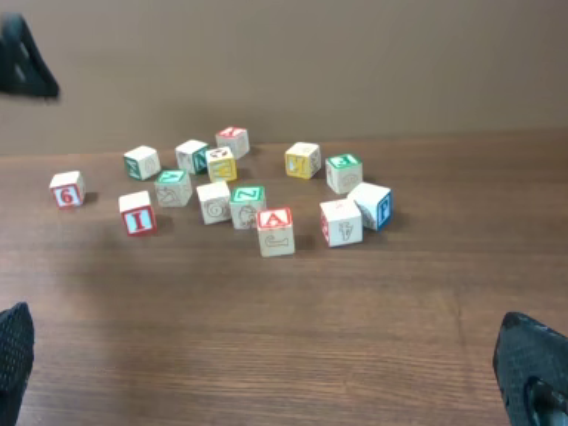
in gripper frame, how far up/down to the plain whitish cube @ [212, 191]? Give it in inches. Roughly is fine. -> It's 6 inches down in the gripper's frame.
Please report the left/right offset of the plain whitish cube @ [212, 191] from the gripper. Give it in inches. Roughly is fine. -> Best guess: 2 inches left.
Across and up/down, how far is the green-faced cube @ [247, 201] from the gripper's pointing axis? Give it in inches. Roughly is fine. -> Shift 1 inch left and 6 inches down.
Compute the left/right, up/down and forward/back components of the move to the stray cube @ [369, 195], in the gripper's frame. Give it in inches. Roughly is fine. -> You'd move 4 inches right, 6 inches down and 12 inches forward.
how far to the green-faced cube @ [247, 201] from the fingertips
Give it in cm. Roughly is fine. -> Approximately 36 centimetres.
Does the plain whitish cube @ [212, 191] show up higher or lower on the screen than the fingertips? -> The plain whitish cube @ [212, 191] is higher in the image.
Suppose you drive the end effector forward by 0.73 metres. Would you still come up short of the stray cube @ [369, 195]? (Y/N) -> N
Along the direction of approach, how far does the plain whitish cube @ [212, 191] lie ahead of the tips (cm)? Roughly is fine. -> 35 centimetres forward.
